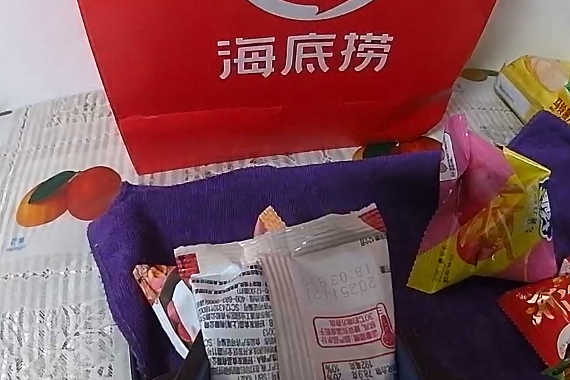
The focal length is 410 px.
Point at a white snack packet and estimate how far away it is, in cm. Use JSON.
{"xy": [296, 306], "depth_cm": 11.2}
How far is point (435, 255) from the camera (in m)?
0.221
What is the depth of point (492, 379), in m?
0.199
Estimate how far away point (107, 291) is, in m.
0.177
